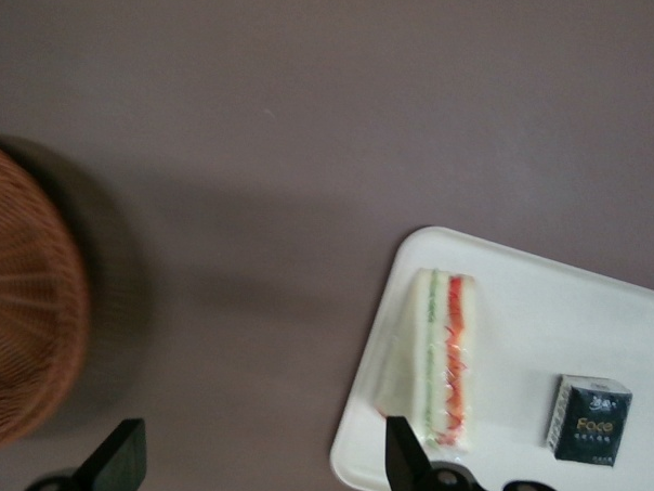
Need depth of point (x=51, y=273) from the camera. Tell me briefly.
Answer: Roughly 371 millimeters from the viewpoint.
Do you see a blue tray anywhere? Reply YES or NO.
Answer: NO.
Point (x=365, y=48) is how far from the camera? Tell me briefly.
Answer: About 352 millimeters.
Farther one, point (x=188, y=380) or the sandwich? Tell me briefly.
Answer: point (x=188, y=380)
What's the spatial distance between the cream tray at (x=517, y=295) and point (x=532, y=275)? Tell me briefly.
Answer: Straight line: 22 millimeters.
Point to the round reddish-brown basket, then give the depth in mm.
Answer: (x=18, y=305), 380 millimeters
